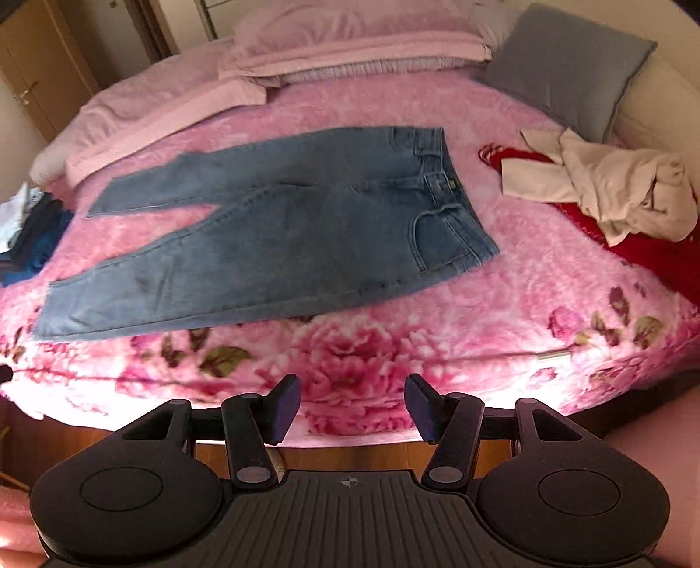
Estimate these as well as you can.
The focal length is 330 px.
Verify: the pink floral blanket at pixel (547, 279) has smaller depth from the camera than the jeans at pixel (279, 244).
yes
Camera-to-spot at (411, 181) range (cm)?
approx. 51.5 cm
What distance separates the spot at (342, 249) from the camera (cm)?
approx. 46.4 cm
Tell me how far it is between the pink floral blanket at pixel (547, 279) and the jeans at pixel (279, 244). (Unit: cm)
approx. 40.0 cm
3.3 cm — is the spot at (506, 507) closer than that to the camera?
no
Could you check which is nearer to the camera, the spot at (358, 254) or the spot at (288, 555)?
the spot at (288, 555)
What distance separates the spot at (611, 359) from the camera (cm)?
approx. 34.8 cm
